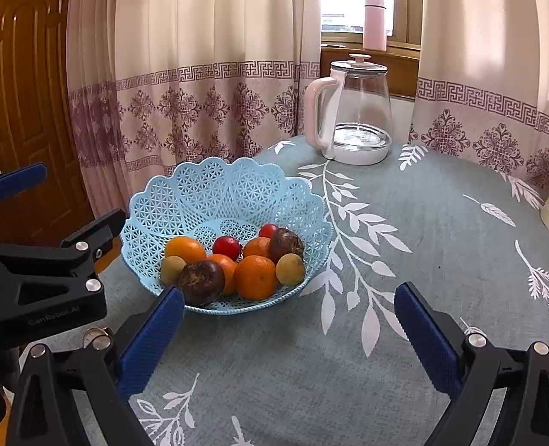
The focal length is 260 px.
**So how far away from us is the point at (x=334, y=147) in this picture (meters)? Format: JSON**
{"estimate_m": 0.478}

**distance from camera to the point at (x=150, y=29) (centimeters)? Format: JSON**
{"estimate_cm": 71.7}

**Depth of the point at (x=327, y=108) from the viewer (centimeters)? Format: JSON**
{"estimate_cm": 43.5}

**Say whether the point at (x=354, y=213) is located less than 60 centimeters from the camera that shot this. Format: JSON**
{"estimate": true}

